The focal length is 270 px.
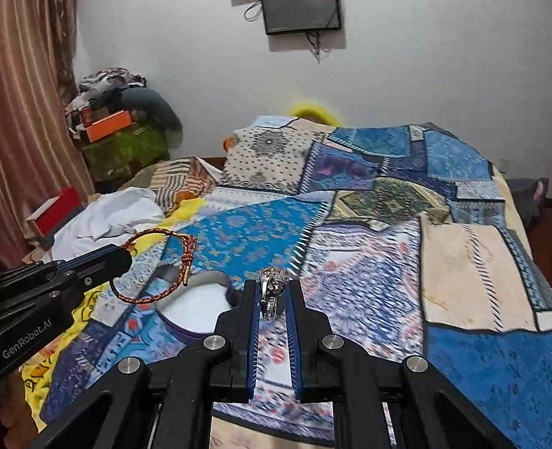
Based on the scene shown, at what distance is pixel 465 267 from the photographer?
0.30 metres

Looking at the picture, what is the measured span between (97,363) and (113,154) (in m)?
1.49

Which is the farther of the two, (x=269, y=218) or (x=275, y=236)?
(x=269, y=218)

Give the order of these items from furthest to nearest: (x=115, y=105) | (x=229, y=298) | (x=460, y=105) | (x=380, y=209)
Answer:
(x=115, y=105)
(x=460, y=105)
(x=380, y=209)
(x=229, y=298)

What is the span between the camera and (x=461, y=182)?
0.57 metres

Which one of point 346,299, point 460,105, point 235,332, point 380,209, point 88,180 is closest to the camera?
point 235,332

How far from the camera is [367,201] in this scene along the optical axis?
0.50m

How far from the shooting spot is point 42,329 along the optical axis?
0.08m

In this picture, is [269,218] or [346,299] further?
[269,218]

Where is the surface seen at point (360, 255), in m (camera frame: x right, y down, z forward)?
(0.106, 0.039, 0.333)

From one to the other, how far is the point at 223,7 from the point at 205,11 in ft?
0.40

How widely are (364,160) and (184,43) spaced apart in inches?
54.83

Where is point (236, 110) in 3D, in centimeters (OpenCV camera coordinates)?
(-23.4, -69.6, 155.9)

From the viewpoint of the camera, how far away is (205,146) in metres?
1.77

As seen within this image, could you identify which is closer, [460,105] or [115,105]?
[460,105]

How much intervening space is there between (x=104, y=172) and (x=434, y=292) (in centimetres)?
184.0

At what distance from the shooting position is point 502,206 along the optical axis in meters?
0.45

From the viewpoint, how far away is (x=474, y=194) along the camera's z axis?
512 millimetres

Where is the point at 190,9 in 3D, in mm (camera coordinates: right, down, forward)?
(-495, -1287, 1202)

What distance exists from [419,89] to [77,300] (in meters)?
1.58

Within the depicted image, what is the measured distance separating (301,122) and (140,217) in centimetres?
62.8

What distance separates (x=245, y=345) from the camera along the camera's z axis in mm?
76

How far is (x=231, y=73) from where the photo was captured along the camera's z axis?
1.43 m
